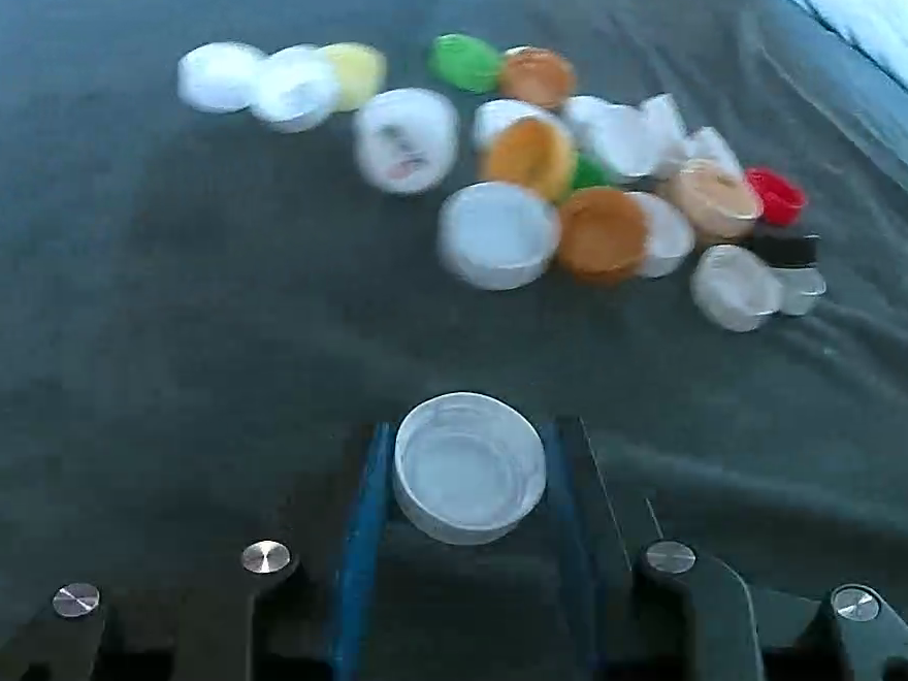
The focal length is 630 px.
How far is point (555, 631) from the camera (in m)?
0.123
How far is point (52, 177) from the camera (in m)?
0.172
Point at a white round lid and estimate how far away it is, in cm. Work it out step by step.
Pixel: (472, 481)
Edges: (469, 392), (469, 546)
Size in pixels = 546 − 392 = 154 px
True size ≈ 2.9 cm
Depth = focal length × true size / size in pixels = 630 × 2.9 / 154 = 11.9 cm
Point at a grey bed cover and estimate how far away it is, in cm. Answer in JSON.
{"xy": [46, 252], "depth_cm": 15.5}
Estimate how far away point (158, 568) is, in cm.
11.2
